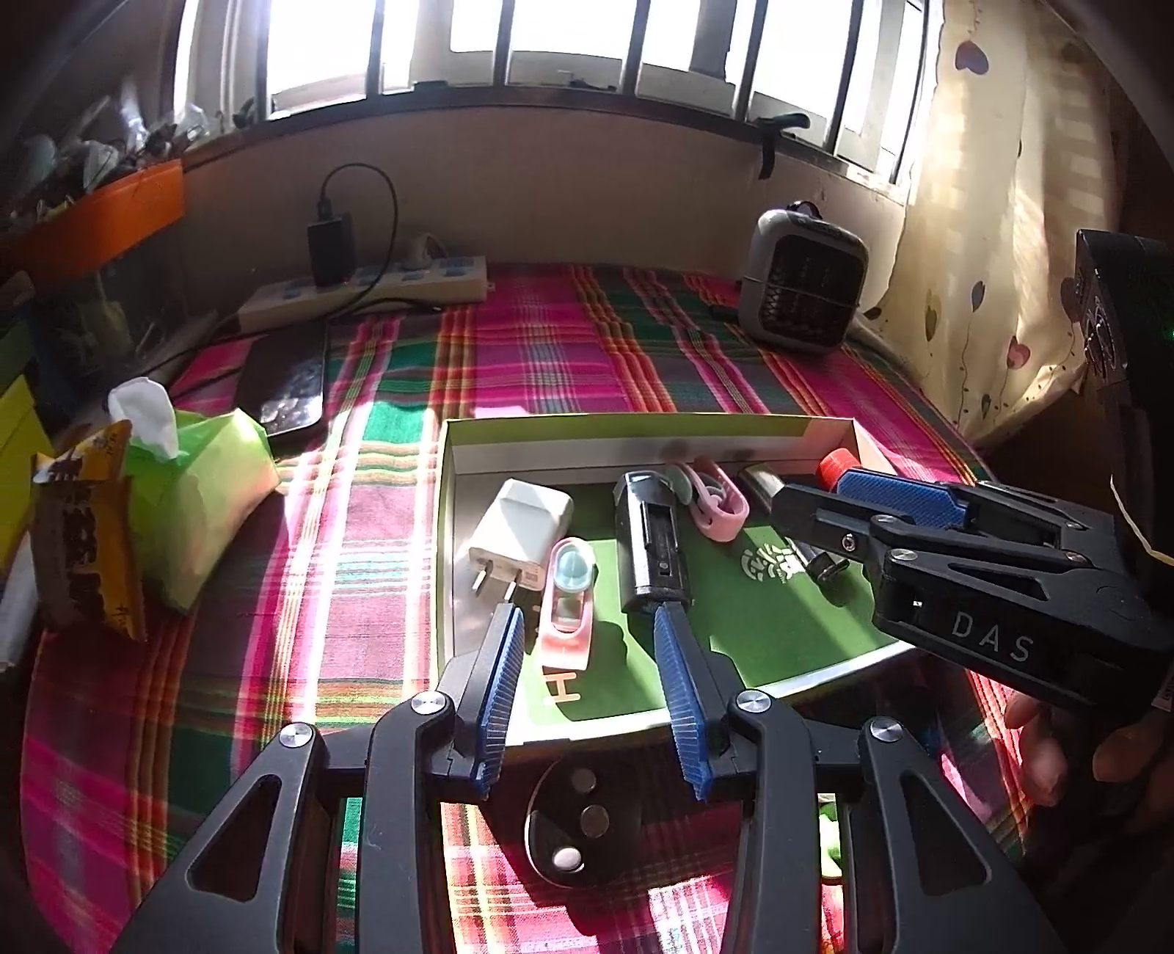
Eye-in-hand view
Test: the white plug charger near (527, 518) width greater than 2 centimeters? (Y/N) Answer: Y
